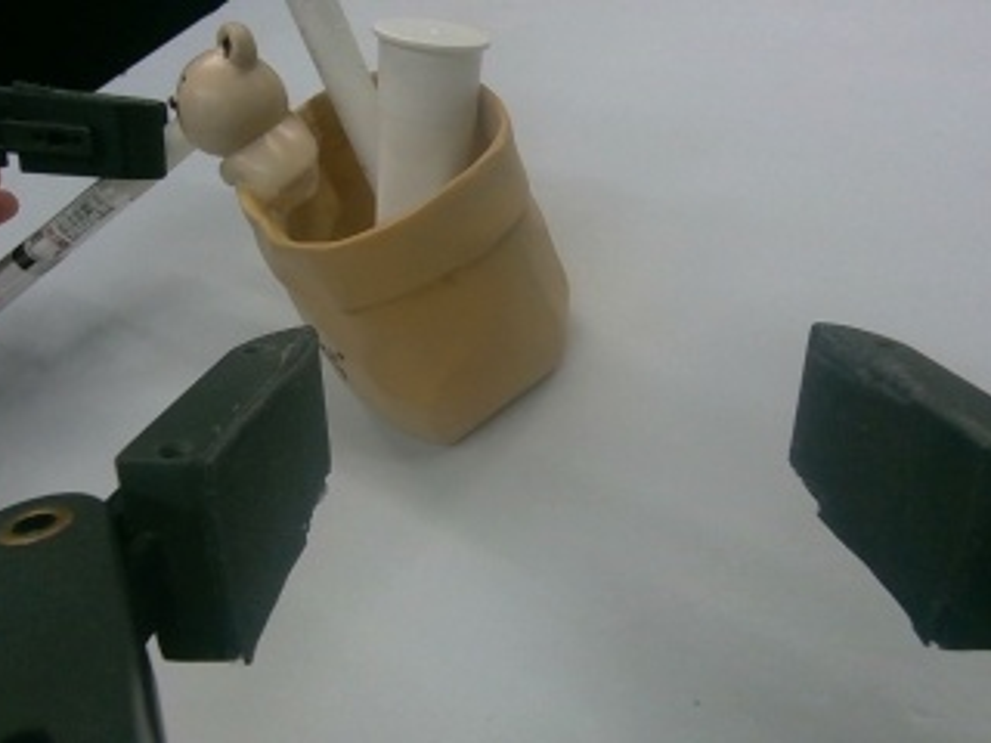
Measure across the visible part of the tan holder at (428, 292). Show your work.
Physical size ≈ 6.2 cm
Edge pixels: (300, 312), (529, 197)
Apparent size = √((529 - 300)² + (312 - 197)²) = 256 px
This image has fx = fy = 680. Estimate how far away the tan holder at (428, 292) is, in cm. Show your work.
Distance = focal length · physical size / apparent size = 680 · 6.2 / 256 = 16.5 cm
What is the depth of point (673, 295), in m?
0.21
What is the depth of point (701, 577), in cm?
15.3
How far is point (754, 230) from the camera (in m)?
0.22
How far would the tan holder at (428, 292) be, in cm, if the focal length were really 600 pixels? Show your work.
Distance = focal length · physical size / apparent size = 600 · 6.2 / 256 = 14.5 cm
